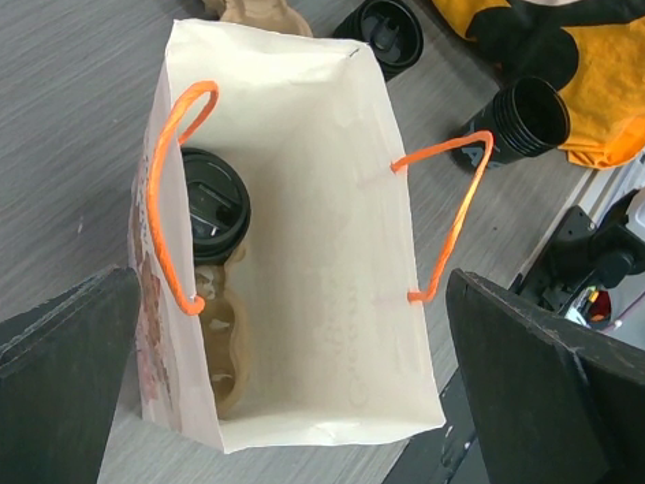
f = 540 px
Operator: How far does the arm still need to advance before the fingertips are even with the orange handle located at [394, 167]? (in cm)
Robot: Around 12.9 cm forward.
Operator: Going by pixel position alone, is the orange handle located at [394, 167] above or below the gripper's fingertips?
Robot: In the image, the orange handle located at [394, 167] is above the gripper's fingertips.
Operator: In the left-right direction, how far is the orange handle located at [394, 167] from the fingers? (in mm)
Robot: It's 55 mm right.
